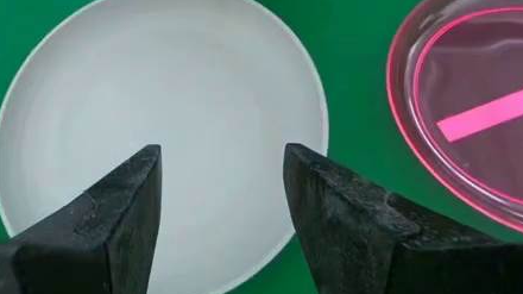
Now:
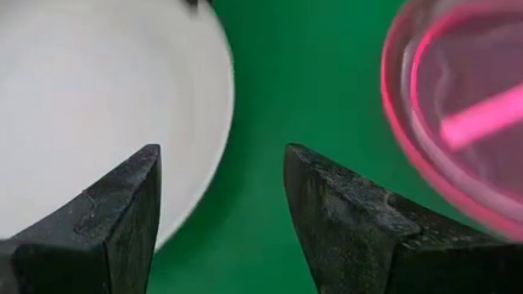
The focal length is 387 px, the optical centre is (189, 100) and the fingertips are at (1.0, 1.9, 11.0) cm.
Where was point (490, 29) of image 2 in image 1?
[490, 36]
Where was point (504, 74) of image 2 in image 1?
[499, 79]
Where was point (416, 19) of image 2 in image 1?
[422, 24]
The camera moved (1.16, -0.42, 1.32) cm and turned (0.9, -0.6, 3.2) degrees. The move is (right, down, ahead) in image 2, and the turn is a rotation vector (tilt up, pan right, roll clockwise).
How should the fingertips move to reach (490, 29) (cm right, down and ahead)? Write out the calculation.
Match in image 1: (490, 36)
Lens distortion: small
With the camera's turn undone = (490, 36) rotated by (-0.9, 0.6, -3.2) degrees = (492, 25)
Disparity in y = 25 − 29 = -4 px, too small to triangulate
Estimated depth ≈ 21.5 cm
Right of the camera ≈ 17.0 cm
Down from the camera ≈ -4.0 cm
Offset = (right, down, depth) − fingertips = (17.0, -4.0, 21.5) − (1.0, 1.9, 11.0) = (16.0, -5.9, 10.5) cm
Would closing now pinch that exact spot? no
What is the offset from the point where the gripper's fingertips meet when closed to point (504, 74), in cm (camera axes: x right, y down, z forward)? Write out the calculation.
Match in image 1: (499, 79)
Lens distortion: small
With the camera's turn undone = (499, 79) rotated by (-0.9, 0.6, -3.2) degrees = (504, 67)
Disparity in y = 67 − 74 = -7 px, too small to triangulate
Estimated depth ≈ 20.4 cm
Right of the camera ≈ 16.9 cm
Down from the camera ≈ -1.4 cm
Offset = (right, down, depth) − fingertips = (16.9, -1.4, 20.4) − (1.0, 1.9, 11.0) = (15.9, -3.3, 9.4) cm
Would closing now pinch that exact spot? no
